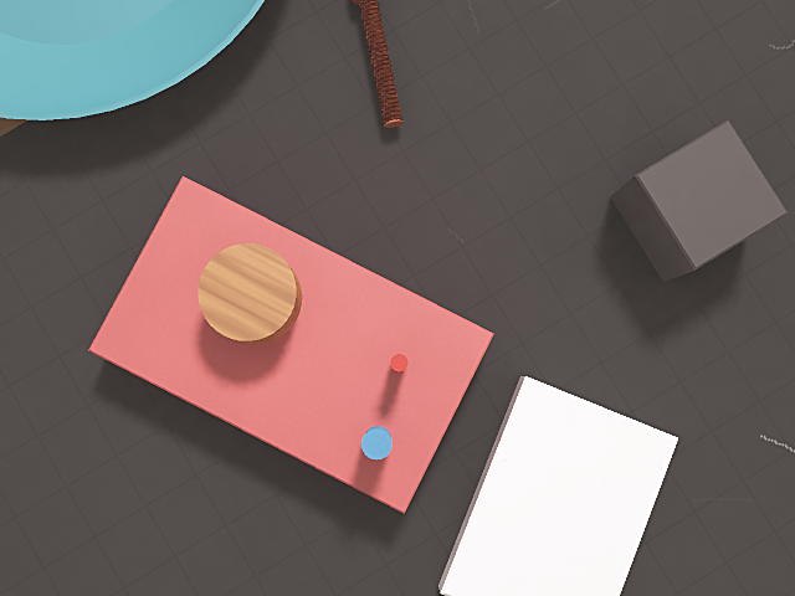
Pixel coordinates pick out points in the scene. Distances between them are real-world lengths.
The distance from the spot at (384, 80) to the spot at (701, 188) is 3.8 inches.
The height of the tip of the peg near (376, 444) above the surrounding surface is 0.8 inches.
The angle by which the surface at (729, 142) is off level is 0°.
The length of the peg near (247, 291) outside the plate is 0.7 inches.
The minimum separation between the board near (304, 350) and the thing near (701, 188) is 2.1 inches.
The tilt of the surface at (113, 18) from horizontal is 0°.
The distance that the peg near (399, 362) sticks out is 0.7 inches.
